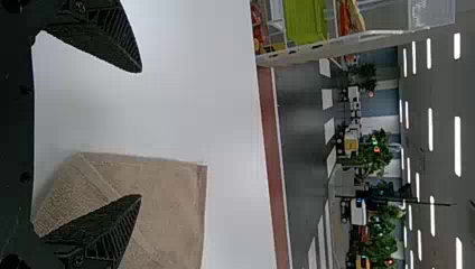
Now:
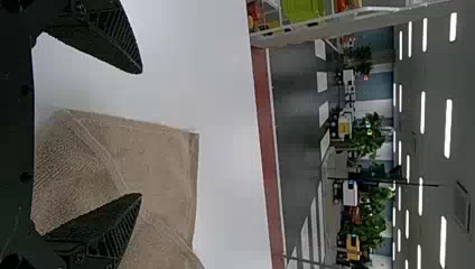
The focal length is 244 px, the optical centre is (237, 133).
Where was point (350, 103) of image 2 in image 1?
[355, 120]
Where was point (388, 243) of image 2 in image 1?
[400, 266]
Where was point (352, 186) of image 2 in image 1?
[360, 204]
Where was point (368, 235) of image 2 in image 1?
[378, 257]
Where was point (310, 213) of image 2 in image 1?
[318, 232]
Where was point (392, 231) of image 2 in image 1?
[404, 252]
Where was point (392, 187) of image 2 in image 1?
[402, 206]
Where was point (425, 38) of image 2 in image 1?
[429, 56]
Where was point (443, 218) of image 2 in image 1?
[457, 239]
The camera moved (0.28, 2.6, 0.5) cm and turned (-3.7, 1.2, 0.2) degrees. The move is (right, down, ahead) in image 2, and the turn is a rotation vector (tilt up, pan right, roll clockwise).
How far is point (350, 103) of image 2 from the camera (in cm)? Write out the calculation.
Match in image 1: (355, 120)
Lens distortion: small
With the camera's turn undone = (355, 120) rotated by (3.7, -1.2, -0.2) degrees = (349, 104)
Parallax in x = 349 - 350 = -1 px, too small to triangulate
Depth by eye ~ 957.2 cm
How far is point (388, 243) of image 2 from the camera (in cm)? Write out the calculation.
Match in image 1: (400, 266)
Lens distortion: small
With the camera's turn undone = (400, 266) rotated by (3.7, -1.2, -0.2) degrees = (388, 244)
Parallax in y = 244 - 243 = 1 px, too small to triangulate
Depth by eye ~ 874.1 cm
